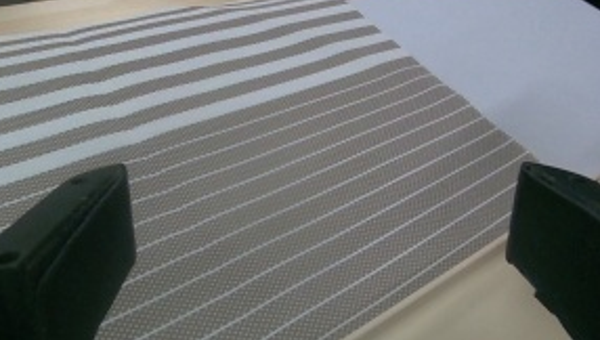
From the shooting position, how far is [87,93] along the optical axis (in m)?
0.264

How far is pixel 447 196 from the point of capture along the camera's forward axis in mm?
270

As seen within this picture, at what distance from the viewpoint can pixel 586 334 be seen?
0.262 feet

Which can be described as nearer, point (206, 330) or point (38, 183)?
point (206, 330)

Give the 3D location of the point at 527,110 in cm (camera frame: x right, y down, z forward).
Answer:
(16.8, -4.5, 34.4)

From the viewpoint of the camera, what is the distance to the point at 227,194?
0.238 metres

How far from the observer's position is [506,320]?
222 millimetres

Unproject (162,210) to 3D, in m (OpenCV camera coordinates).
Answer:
(-0.068, 0.020, 0.223)

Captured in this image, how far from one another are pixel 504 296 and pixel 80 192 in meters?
0.213

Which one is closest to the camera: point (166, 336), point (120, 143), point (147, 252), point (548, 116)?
point (166, 336)

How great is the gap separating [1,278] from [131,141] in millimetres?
199

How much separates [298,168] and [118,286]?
176 mm

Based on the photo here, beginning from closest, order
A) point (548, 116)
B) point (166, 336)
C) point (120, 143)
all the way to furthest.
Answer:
point (166, 336)
point (120, 143)
point (548, 116)

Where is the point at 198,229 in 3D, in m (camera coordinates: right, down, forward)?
(-0.050, 0.029, 0.221)

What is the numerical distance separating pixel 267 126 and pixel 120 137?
0.085 m

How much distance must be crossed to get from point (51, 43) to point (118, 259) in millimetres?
268

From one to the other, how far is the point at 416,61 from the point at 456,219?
149 mm

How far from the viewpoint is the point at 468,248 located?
0.248m

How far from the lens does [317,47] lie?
344 mm

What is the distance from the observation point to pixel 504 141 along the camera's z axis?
1.033 ft

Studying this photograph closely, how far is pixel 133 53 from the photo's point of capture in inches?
11.61

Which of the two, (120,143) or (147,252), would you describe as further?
(120,143)

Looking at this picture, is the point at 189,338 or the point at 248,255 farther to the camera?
the point at 248,255
